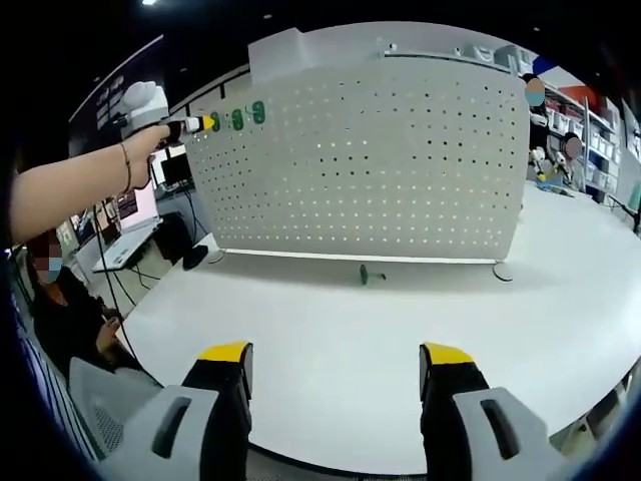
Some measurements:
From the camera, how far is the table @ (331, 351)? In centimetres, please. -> 26.7cm
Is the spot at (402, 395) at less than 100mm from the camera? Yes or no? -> No
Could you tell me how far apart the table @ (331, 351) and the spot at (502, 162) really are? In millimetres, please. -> 403mm
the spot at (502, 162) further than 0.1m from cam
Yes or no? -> Yes
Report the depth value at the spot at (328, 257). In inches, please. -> 17.9in
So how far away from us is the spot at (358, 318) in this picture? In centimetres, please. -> 30.9cm
